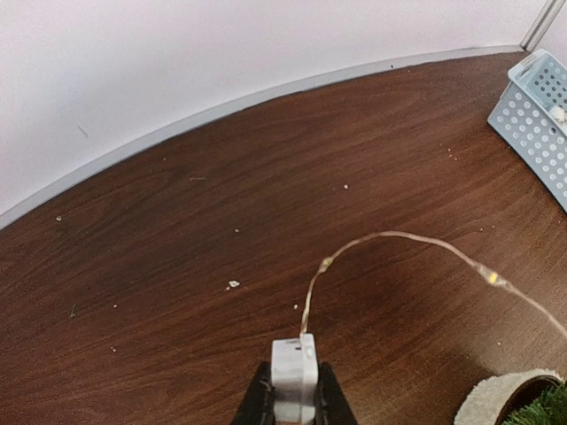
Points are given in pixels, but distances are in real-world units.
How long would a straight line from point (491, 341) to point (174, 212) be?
~33.0 centimeters
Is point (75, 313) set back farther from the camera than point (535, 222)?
No
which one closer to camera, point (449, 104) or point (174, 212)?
Point (174, 212)
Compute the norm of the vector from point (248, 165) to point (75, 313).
~22.7 centimeters
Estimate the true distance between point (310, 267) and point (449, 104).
~29.2 centimeters
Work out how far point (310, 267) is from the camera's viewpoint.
~25.2 centimeters
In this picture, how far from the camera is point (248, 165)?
~28.9 centimeters
